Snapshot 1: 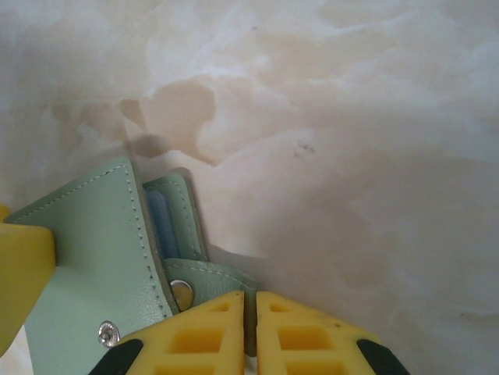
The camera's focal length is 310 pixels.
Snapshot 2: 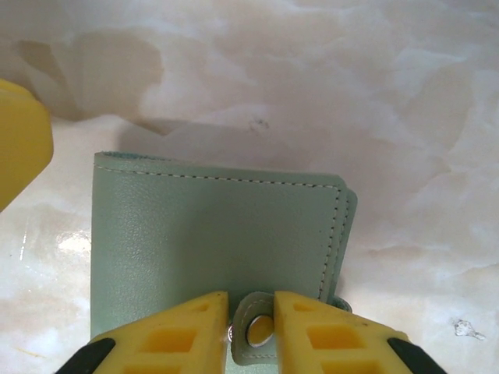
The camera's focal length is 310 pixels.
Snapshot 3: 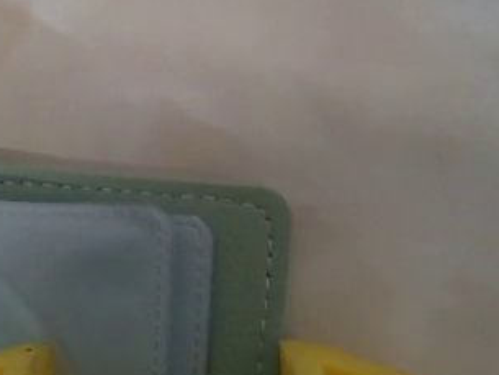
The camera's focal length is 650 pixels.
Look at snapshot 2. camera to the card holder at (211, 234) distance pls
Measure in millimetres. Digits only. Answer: 85
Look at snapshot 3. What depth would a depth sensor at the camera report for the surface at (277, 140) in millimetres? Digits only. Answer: 96
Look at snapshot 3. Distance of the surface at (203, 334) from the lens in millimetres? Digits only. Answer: 96
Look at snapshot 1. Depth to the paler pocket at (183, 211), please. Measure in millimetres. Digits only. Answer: 103
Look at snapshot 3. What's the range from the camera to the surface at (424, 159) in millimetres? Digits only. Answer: 95
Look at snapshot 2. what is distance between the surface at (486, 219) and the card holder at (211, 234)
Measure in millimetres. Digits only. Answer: 99
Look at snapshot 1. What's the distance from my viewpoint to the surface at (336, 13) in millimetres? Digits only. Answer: 85
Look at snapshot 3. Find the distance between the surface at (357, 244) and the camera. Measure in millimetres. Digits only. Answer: 97
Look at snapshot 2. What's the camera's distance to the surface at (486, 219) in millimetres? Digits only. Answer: 109
